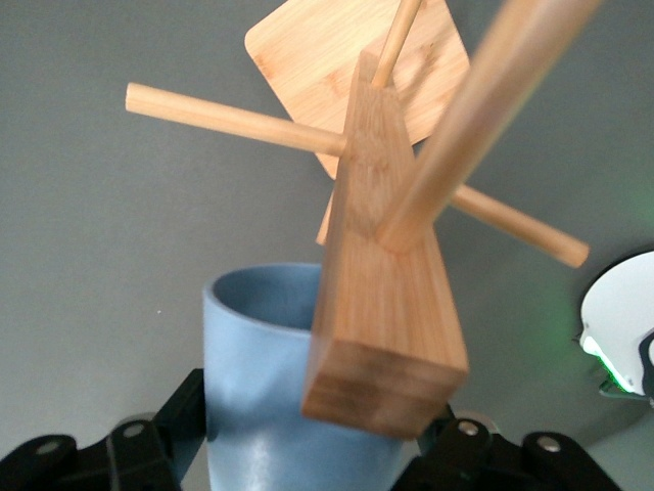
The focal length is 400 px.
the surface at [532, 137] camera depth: 380 millimetres
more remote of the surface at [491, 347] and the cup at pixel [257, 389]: the surface at [491, 347]
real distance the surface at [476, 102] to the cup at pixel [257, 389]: 87 millimetres
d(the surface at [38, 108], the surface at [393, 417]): 484 millimetres
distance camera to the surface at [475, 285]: 479 millimetres
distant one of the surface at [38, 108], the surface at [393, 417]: the surface at [38, 108]
